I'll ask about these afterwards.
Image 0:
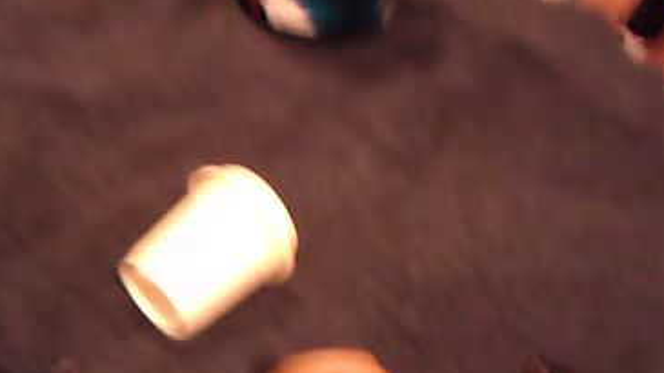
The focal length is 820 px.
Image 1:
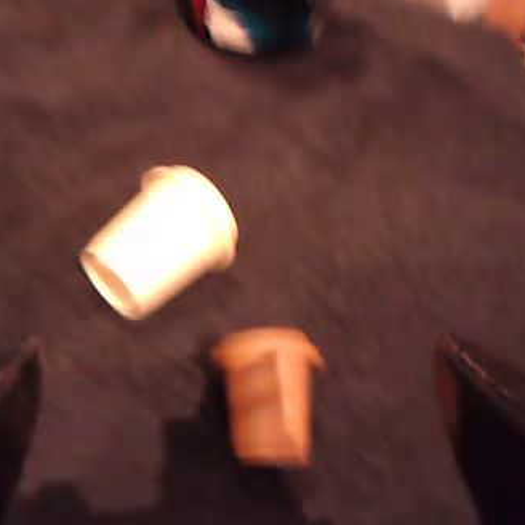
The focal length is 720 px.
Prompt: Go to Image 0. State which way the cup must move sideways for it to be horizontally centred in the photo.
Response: right

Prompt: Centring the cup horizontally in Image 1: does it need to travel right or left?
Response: right

